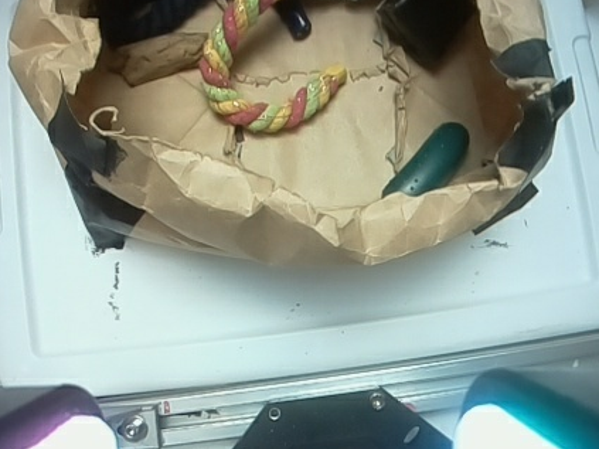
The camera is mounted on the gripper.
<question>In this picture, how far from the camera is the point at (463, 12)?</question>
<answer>11.2 inches</answer>
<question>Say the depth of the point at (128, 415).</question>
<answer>10.9 inches</answer>
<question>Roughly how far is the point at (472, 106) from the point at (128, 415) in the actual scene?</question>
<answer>11.1 inches</answer>
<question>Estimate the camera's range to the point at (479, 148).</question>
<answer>11.1 inches</answer>
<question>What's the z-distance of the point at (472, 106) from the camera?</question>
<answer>11.3 inches</answer>
